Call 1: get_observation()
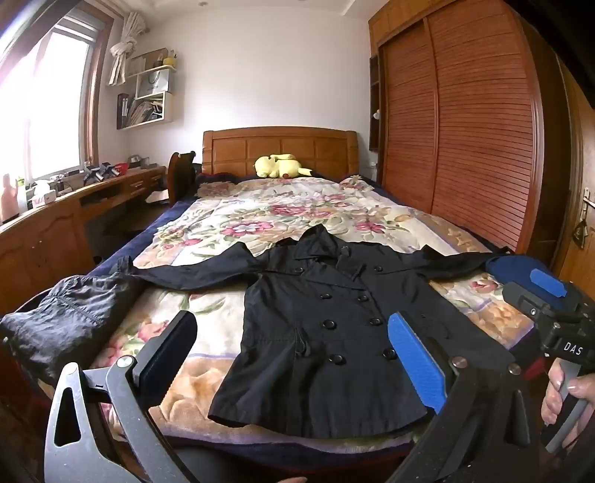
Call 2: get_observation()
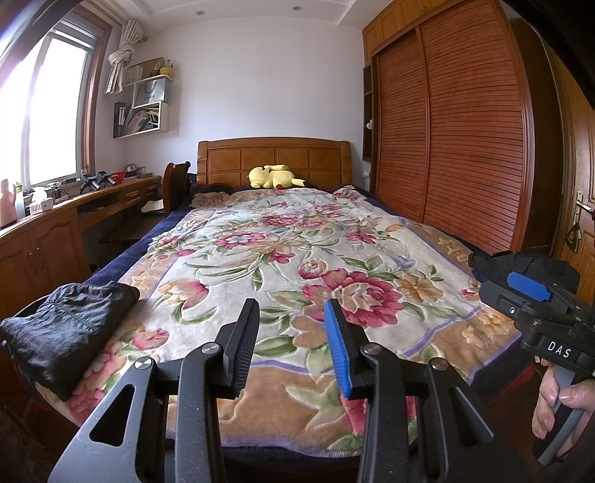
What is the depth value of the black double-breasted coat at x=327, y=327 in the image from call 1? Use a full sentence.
The estimated depth of the black double-breasted coat at x=327, y=327 in the image from call 1 from the camera is 37.6 centimetres.
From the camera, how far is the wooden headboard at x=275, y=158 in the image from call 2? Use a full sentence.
The estimated depth of the wooden headboard at x=275, y=158 in the image from call 2 from the camera is 184.6 centimetres.
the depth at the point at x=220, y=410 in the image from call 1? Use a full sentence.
The point at x=220, y=410 in the image from call 1 is at a depth of 19.4 centimetres.
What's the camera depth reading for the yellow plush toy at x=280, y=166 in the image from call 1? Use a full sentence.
Measured from the camera, the yellow plush toy at x=280, y=166 in the image from call 1 is 170.7 centimetres away.
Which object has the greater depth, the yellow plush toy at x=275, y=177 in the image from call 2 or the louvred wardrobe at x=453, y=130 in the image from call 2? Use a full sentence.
Of the yellow plush toy at x=275, y=177 in the image from call 2 and the louvred wardrobe at x=453, y=130 in the image from call 2, the more remote from the camera is the yellow plush toy.
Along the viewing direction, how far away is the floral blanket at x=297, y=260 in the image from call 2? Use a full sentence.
The distance from the camera to the floral blanket at x=297, y=260 in the image from call 2 is 71.1 centimetres.
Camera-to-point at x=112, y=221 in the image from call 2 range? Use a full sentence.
The point at x=112, y=221 in the image from call 2 has a depth from the camera of 120.9 centimetres.
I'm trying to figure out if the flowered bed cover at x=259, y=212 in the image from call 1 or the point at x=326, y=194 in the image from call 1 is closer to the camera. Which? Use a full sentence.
In the depth comparison of the flowered bed cover at x=259, y=212 in the image from call 1 and the point at x=326, y=194 in the image from call 1, the closer one is the flowered bed cover at x=259, y=212 in the image from call 1.
